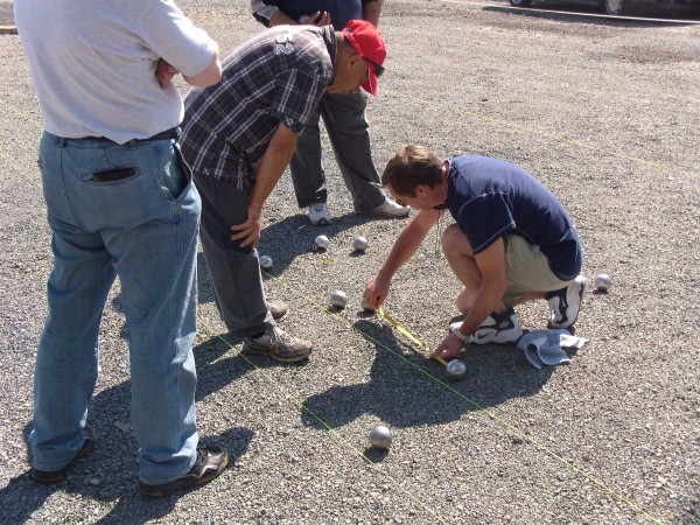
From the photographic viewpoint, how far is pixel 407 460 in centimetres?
329

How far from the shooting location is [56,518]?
9.76 feet

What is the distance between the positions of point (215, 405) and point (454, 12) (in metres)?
13.2

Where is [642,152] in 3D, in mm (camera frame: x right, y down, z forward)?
(2540, -958, 7000)

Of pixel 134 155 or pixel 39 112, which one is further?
pixel 39 112

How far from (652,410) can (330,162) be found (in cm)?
405

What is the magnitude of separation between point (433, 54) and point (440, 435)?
8.71m

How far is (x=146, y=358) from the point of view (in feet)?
9.19

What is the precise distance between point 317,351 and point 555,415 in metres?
1.24

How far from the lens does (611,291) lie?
470cm

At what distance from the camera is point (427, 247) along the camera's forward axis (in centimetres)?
535

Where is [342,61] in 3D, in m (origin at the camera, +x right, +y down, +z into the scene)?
(-0.03, -0.90, 3.59)

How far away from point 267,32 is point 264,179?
2.15 feet

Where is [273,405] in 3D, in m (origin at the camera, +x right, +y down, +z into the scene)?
(-0.35, 0.65, 3.68)

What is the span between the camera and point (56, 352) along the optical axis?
9.78 ft

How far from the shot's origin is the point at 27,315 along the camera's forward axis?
448 centimetres

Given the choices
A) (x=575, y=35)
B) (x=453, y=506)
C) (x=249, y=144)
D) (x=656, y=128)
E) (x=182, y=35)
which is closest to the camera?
(x=182, y=35)

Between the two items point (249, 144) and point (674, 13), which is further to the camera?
point (674, 13)

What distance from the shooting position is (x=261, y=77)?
344cm

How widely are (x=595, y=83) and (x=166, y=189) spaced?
25.8ft

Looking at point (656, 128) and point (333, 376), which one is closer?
point (333, 376)

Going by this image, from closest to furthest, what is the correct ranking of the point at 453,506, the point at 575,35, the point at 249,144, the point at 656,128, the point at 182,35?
the point at 182,35 → the point at 453,506 → the point at 249,144 → the point at 656,128 → the point at 575,35

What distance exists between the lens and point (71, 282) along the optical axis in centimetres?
288
